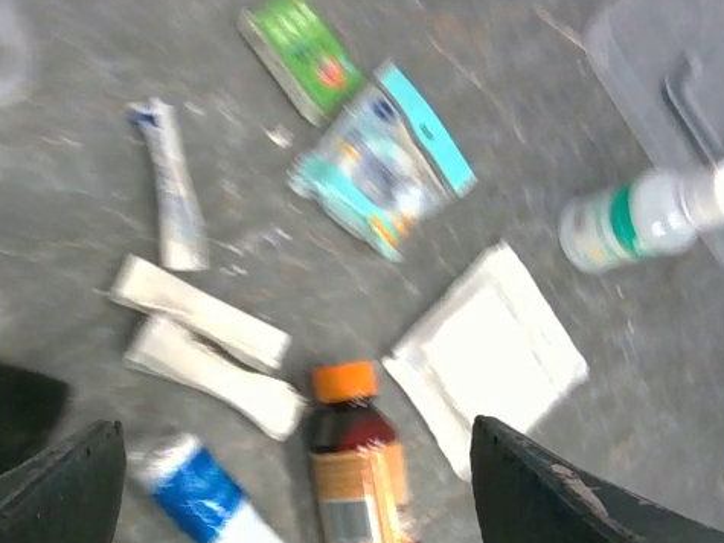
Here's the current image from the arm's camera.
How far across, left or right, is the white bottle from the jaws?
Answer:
185 millimetres to the right
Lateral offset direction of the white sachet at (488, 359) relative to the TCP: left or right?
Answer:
Right
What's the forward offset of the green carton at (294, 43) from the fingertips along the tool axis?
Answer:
252 millimetres
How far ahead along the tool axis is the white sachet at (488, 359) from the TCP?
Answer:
150 millimetres
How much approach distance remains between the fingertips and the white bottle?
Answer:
202 millimetres
